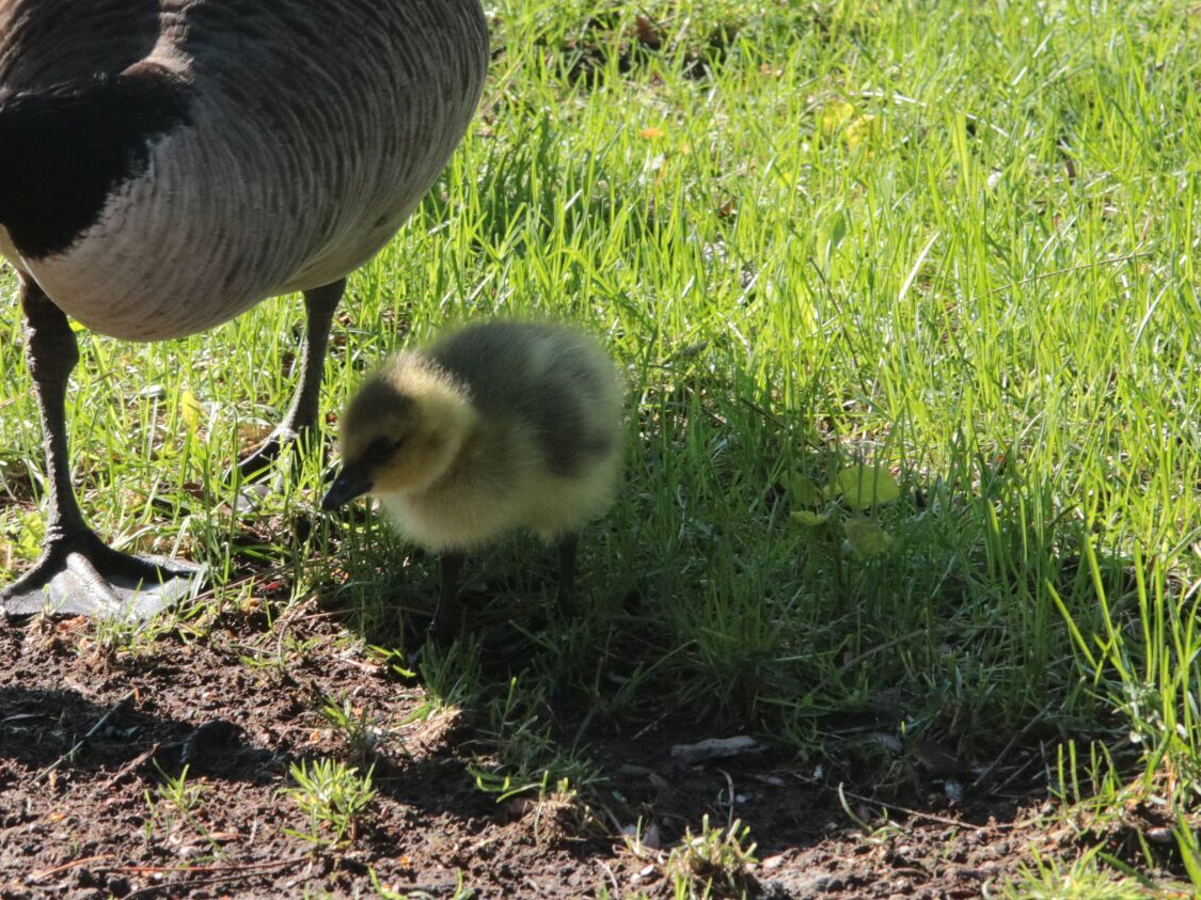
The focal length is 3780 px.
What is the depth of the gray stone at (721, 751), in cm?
637.5
